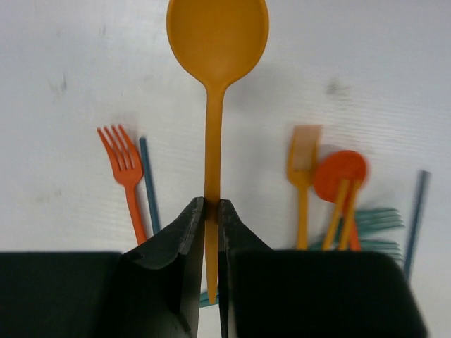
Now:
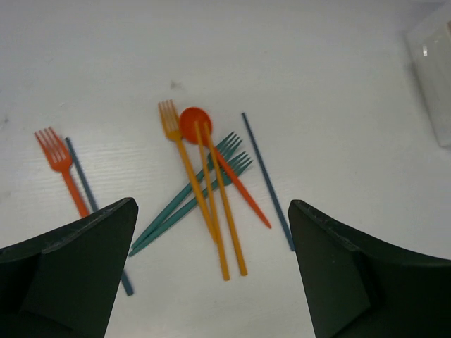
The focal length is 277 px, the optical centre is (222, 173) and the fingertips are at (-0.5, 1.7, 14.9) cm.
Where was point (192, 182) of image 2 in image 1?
[298, 246]
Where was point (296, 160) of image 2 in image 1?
out of view
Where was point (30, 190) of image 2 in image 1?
[85, 195]
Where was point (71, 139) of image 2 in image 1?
[148, 138]
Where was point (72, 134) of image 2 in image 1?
[151, 130]
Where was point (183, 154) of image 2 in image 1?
[302, 206]
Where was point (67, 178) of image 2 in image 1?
[130, 197]
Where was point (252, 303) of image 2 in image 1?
out of view
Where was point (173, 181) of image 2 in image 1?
[274, 236]
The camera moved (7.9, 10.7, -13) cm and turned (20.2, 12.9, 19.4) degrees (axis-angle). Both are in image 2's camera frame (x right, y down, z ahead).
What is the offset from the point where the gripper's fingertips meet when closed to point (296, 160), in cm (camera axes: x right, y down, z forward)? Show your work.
Match in image 1: out of view, so can't triangulate
Depth: about 36.7 cm
Right of the camera = (x - centre x) * depth / focal length = (296 - 222) * 36.7 / 277 = 9.8 cm
Down from the camera = (y - centre y) * depth / focal length = (160 - 173) * 36.7 / 277 = -1.7 cm
Offset = (right, down, depth) - fingertips = (9.8, -1.7, 36.7) - (-0.5, 1.7, 14.9) = (10.3, -3.4, 21.8) cm
Between the fingers? no
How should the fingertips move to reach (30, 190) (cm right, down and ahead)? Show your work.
Match in image 1: (85, 195)
Lens distortion: small
With the camera's turn undone = (85, 195) rotated by (-20.2, -12.9, -19.4) degrees = (9, 387)
Disparity in y = 387 - 190 = 197 px
Pixels from centre = 387 - 173 = 214 px
Depth = (focal length * move down - pixels from centre * move ahead) / disparity = (277 * 10.7 - 214 * (-13)) / 197 = (2963.9 - (-2782)) / 197 = 5745.9 / 197 = 29.2 cm
Right of the camera: about -20.6 cm
Down from the camera: about 1.8 cm
Offset = (right, down, depth) - fingertips = (-20.6, 1.8, 29.2) - (-0.5, 1.7, 14.9) = (-20.1, 0.1, 14.3) cm
Between the fingers? no
